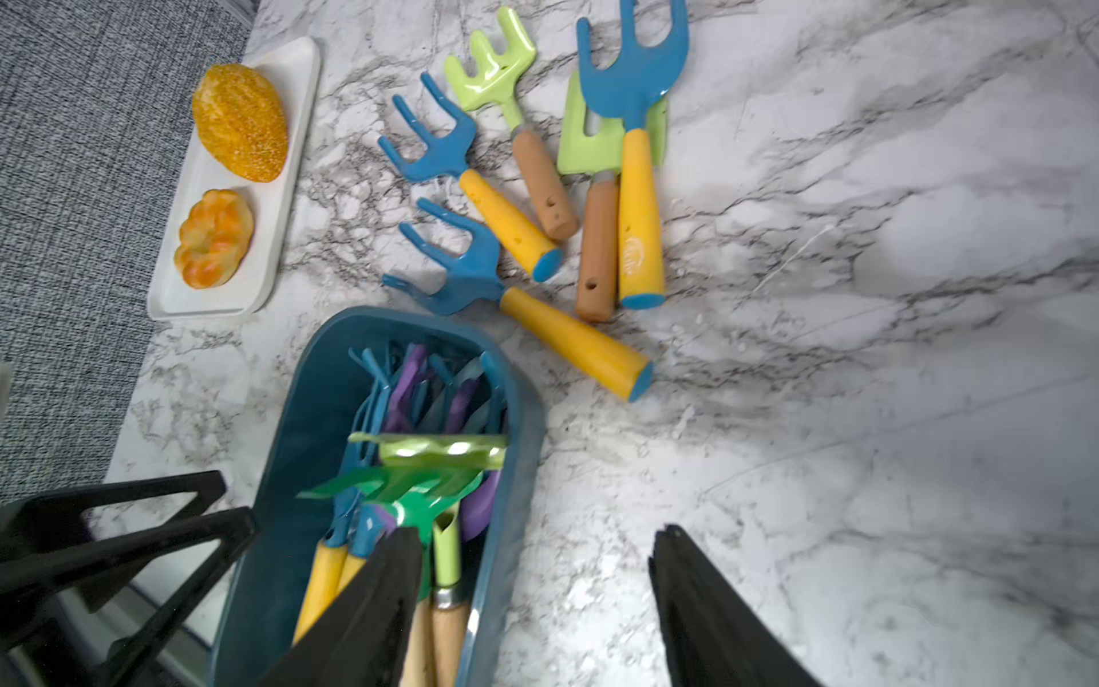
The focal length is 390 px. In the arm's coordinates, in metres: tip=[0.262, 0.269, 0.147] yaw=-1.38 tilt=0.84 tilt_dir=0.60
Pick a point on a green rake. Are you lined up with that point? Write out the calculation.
Green rake: at (416, 485)
Going straight down, the gripper lands at: (636, 500)
Gap right in the image: about -0.093 m
Gap up in the image: about 0.009 m
Image right, in the arm's axes = (cos(yaw), sin(yaw)) = (cos(-1.38), sin(-1.38)) = (0.190, -0.982)
Image up, in the arm's axes = (-sin(yaw), cos(yaw)) = (0.982, 0.190)
Move = gap right * image right + gap up * image up = -0.093 * (0.190, -0.982) + 0.009 * (0.982, 0.190) = (-0.009, 0.093) m
New position = tip + move = (0.262, 0.269) + (-0.009, 0.093) = (0.253, 0.362) m
Length of the move = sqrt((-0.009)^2 + 0.093^2) = 0.093 m
Lined up (within 0.02 m)? 0.093 >= 0.02, so no
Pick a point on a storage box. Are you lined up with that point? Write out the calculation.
Storage box: at (286, 427)
Going straight down, the gripper lands at: (636, 500)
Gap right in the image: about -0.197 m
Gap up in the image: about 0.036 m
Image right, in the arm's axes = (cos(yaw), sin(yaw)) = (cos(-1.38), sin(-1.38)) = (0.190, -0.982)
Image up, in the arm's axes = (-sin(yaw), cos(yaw)) = (0.982, 0.190)
Move = gap right * image right + gap up * image up = -0.197 * (0.190, -0.982) + 0.036 * (0.982, 0.190) = (-0.002, 0.200) m
New position = tip + move = (0.262, 0.269) + (-0.002, 0.200) = (0.260, 0.469) m
Length of the move = sqrt((-0.002)^2 + 0.200^2) = 0.200 m
Lined up (within 0.02 m)? 0.200 >= 0.02, so no
